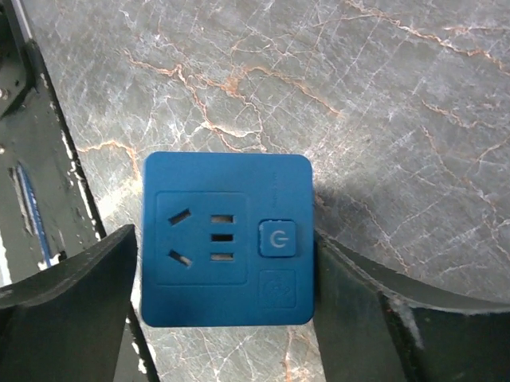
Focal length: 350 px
Switching this landscape shot to portrait by rotating it 90 degrees to the left, is the black base rail located at [46, 184] below or above the blue cube plug located at [227, 239]?

below

An arrow drawn on the photo from the blue cube plug located at [227, 239] to the black base rail located at [46, 184] points which way horizontally, left or right?

left

If depth is the z coordinate along the optical axis, pointing away from the lens, is the depth of the blue cube plug located at [227, 239] higher than that of the black base rail located at [46, 184]?

no

